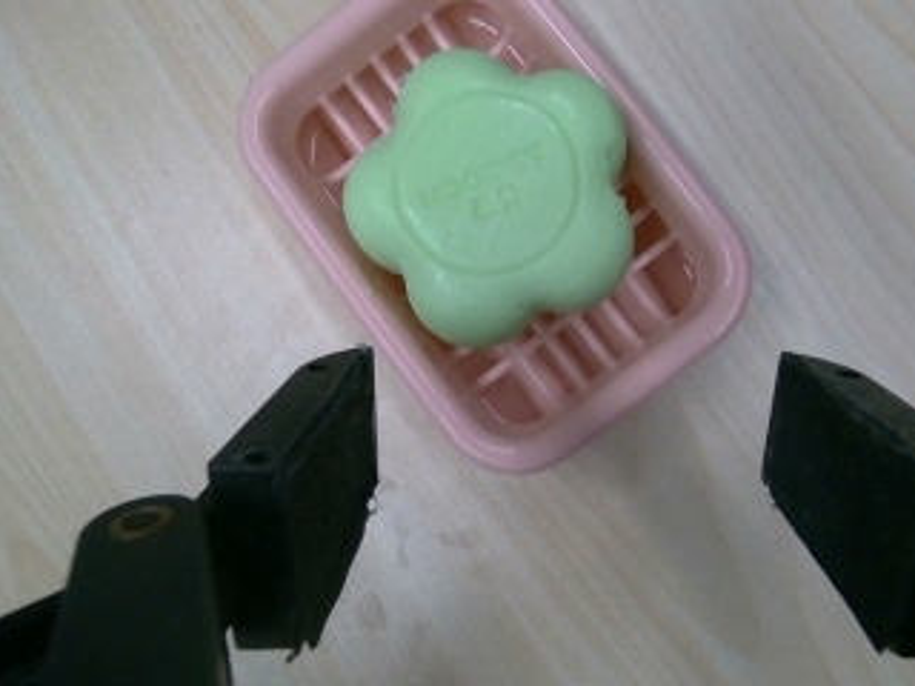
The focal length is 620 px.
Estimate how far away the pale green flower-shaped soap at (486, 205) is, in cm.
13.4
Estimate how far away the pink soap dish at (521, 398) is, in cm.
14.9
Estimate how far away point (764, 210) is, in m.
0.176
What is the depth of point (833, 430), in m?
0.082
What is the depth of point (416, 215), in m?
0.131
